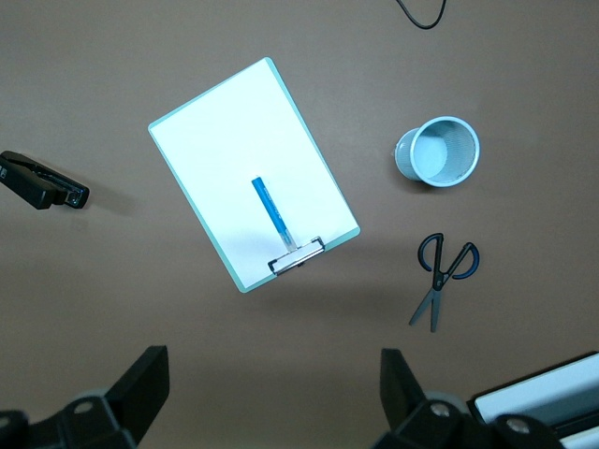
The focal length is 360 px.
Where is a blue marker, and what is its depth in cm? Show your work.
Position in the image: (269, 205)
Opposite edges: (255, 178), (293, 249)
Size in the image = √((293 - 255)² + (249 - 178)²) = 81 px
Real size ≈ 12.8 cm
Distance from the camera = focal length × real size / size in the image = 360 × 12.8 / 81 = 56.9 cm
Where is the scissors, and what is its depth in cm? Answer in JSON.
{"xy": [440, 276], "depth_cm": 58.0}
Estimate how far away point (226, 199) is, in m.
0.581
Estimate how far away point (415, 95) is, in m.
0.552
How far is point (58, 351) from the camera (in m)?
0.625
